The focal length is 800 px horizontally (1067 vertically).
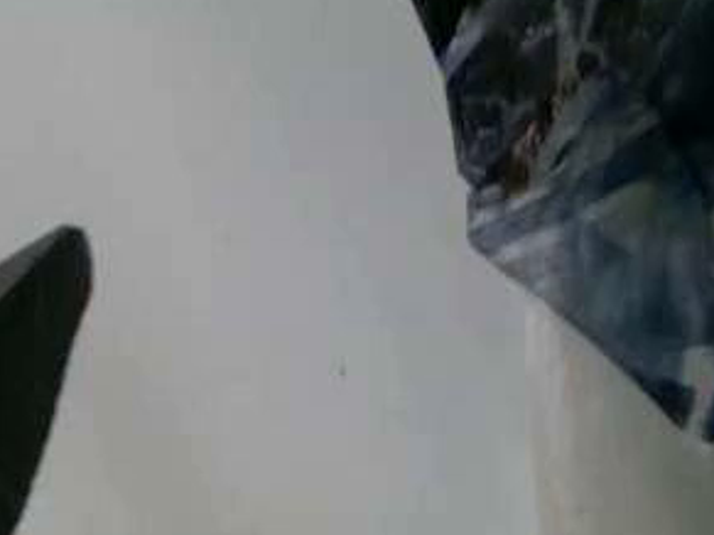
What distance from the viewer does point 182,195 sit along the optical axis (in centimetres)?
25.1

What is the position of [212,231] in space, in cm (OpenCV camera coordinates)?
(-4.6, -0.9, 24.9)

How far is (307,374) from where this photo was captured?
0.245 meters

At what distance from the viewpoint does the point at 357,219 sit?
0.672 feet

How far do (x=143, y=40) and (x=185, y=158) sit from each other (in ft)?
0.096

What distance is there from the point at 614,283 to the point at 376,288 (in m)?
0.084

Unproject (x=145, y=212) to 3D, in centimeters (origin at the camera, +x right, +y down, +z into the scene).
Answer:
(-7.3, -1.4, 27.0)

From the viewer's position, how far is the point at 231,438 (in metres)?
0.292

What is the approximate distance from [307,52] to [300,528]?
142 mm

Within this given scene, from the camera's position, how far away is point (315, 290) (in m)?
0.227

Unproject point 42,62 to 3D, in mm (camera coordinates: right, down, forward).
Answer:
(-112, -55, 277)

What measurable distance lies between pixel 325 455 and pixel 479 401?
7.2 centimetres

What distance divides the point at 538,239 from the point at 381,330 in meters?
0.081

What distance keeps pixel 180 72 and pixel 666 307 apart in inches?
5.85

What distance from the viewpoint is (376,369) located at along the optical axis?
0.732 feet

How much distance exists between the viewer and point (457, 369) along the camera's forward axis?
0.660 ft

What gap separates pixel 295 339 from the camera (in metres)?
0.242

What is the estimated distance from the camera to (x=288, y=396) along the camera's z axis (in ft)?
0.845
